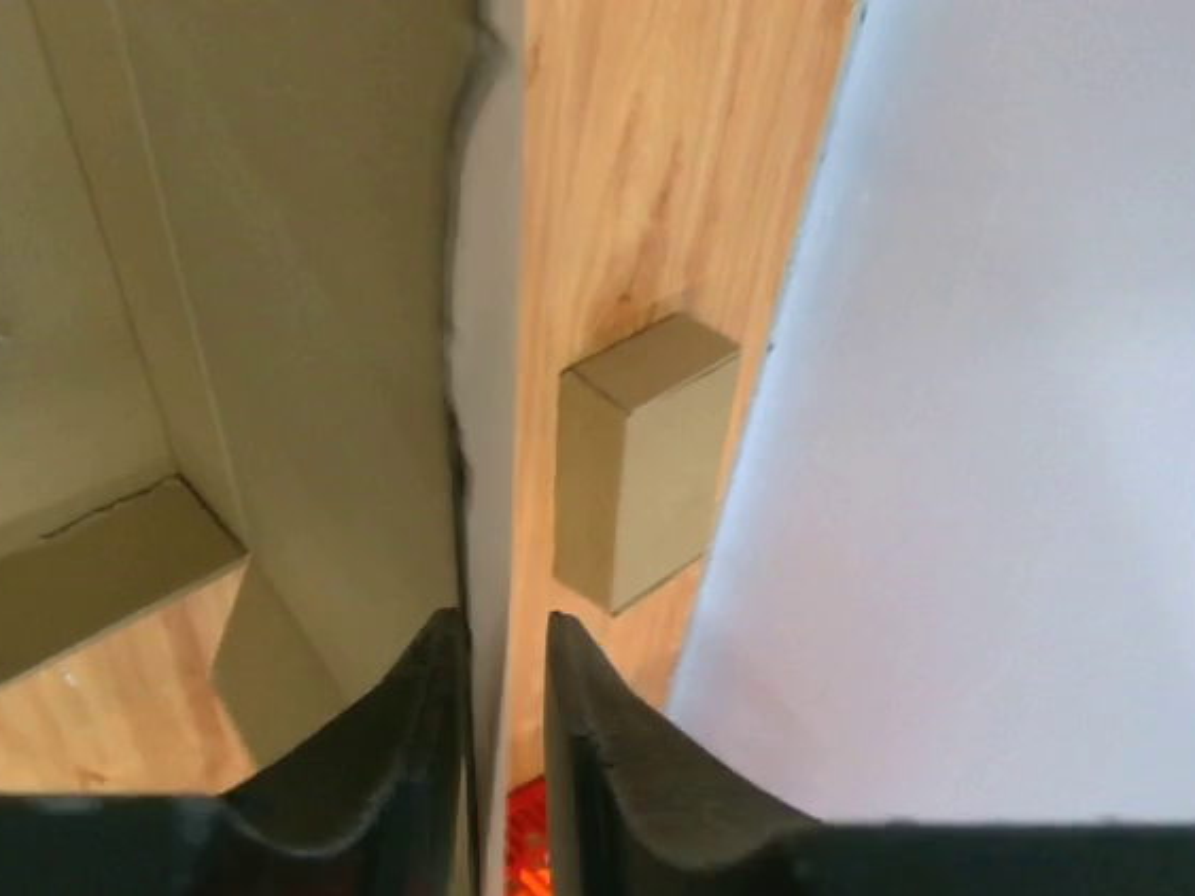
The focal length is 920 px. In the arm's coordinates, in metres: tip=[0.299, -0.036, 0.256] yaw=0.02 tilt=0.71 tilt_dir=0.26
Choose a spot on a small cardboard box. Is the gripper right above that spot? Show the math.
Small cardboard box: pixel (648, 393)
Where the gripper would land: (4, 163)
Offset right in the image: about 0.273 m
Offset up in the image: about -0.177 m
Image right, in the arm's axes = (cos(yaw), sin(yaw)) = (cos(0.02), sin(0.02)) = (1.000, 0.020)
Image up, in the arm's axes = (-sin(yaw), cos(yaw)) = (-0.020, 1.000)
Move = offset right * image right + offset up * image up = 0.273 * (1.000, 0.020) + (-0.177) * (-0.020, 1.000) = (0.277, -0.172) m
Goal = tip + move = (0.299, -0.036) + (0.277, -0.172) = (0.576, -0.208) m
Length of the move = sqrt(0.277^2 + (-0.172)^2) = 0.326 m
Lined up (within 0.02 m)? 0.326 >= 0.02, so no
